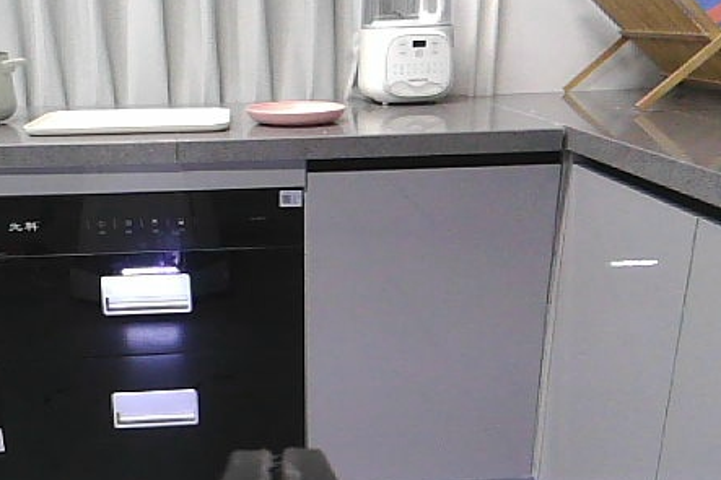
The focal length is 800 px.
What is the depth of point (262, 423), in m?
1.601
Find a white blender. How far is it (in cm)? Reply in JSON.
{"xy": [406, 12], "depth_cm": 189.4}
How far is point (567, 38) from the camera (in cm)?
197.8
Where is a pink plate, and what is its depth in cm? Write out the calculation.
Position in the image: (280, 113)
Edges: (248, 113), (342, 113)
Span in the image = 342 − 248 = 94 px
Real span ≈ 18.0 cm
Depth = focal length × real span / span in the image = 800 × 18.0 / 94 = 153.2 cm
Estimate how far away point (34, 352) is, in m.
1.516
